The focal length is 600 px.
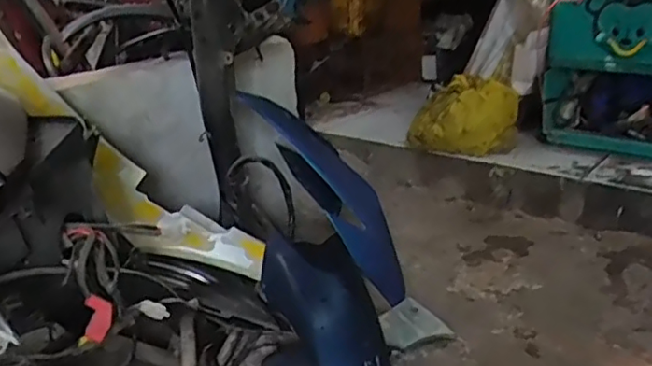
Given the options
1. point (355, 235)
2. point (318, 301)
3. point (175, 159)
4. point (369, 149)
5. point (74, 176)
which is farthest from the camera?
point (369, 149)

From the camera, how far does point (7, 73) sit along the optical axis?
910 millimetres

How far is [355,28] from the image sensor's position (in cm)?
229.0

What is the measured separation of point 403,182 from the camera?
1703 millimetres

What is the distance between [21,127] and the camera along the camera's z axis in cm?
64.8

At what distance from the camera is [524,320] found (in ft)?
3.642

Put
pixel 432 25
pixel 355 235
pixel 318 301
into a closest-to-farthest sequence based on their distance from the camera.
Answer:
pixel 318 301 → pixel 355 235 → pixel 432 25

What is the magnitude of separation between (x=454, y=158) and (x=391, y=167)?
195 millimetres

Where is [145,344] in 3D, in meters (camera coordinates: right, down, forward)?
(-0.289, 0.259, 0.956)

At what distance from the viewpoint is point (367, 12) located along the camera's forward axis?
227.3 cm

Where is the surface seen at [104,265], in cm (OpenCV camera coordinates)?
(-25.0, 9.3, 67.5)

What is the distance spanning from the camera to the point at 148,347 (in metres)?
0.956

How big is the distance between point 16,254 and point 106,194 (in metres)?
0.328

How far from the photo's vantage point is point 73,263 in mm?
655

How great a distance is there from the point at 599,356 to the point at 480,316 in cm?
21.2

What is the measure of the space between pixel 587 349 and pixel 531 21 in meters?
0.809

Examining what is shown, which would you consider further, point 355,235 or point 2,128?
point 355,235

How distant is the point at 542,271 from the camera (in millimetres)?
1249

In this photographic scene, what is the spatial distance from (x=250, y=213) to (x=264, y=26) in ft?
1.116

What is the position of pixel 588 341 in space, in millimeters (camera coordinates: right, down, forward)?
(451, 273, 1031)

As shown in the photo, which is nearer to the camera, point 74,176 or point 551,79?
point 74,176

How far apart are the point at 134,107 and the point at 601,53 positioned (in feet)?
3.581

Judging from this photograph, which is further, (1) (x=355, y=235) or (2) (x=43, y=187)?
(1) (x=355, y=235)
